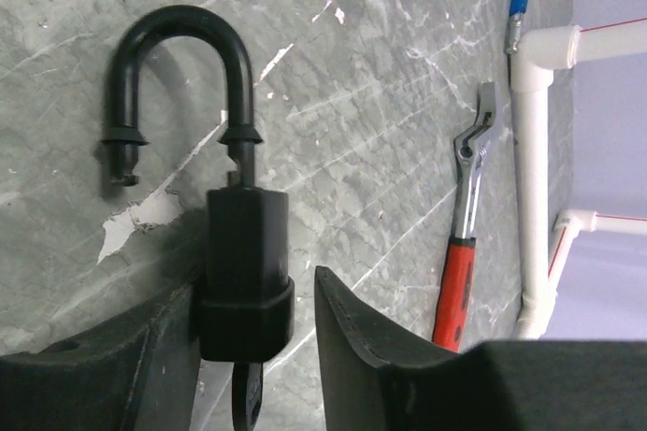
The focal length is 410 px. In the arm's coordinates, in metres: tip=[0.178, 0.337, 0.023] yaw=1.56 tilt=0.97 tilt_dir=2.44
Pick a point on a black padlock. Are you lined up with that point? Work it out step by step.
Black padlock: at (244, 271)
Where the gripper would land if it went straight down: (229, 263)
Offset right in the picture: about -0.024 m (measured parallel to the ground, though from here the point appears right of the landing spot)
Offset up in the picture: about 0.010 m
Picture right, in the arm's axes = (cos(yaw), sin(yaw)) = (cos(1.56), sin(1.56)) = (0.011, 1.000)
Picture up, in the arm's axes = (-sin(yaw), cos(yaw)) = (-1.000, 0.011)
Move = offset right * picture right + offset up * picture up = -0.024 * (0.011, 1.000) + 0.010 * (-1.000, 0.011) = (-0.010, -0.024) m
Goal = tip + move = (0.178, 0.337) + (-0.010, -0.024) = (0.168, 0.313) m
Length of the move = sqrt((-0.010)^2 + (-0.024)^2) = 0.026 m
Lined up (within 0.02 m)? 0.026 >= 0.02, so no
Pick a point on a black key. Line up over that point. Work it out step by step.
Black key: at (249, 405)
Where the gripper would land if it went straight down: (229, 263)
Offset right in the picture: about -0.020 m (measured parallel to the ground, though from here the point appears right of the landing spot)
Offset up in the picture: about -0.037 m
Picture right, in the arm's axes = (cos(yaw), sin(yaw)) = (cos(1.56), sin(1.56)) = (0.011, 1.000)
Picture up, in the arm's axes = (-sin(yaw), cos(yaw)) = (-1.000, 0.011)
Move = offset right * picture right + offset up * picture up = -0.020 * (0.011, 1.000) + (-0.037) * (-1.000, 0.011) = (0.037, -0.020) m
Goal = tip + move = (0.178, 0.337) + (0.037, -0.020) = (0.215, 0.317) m
Length of the move = sqrt(0.037^2 + (-0.020)^2) = 0.042 m
Already lined up (within 0.02 m)? 0.042 >= 0.02, so no
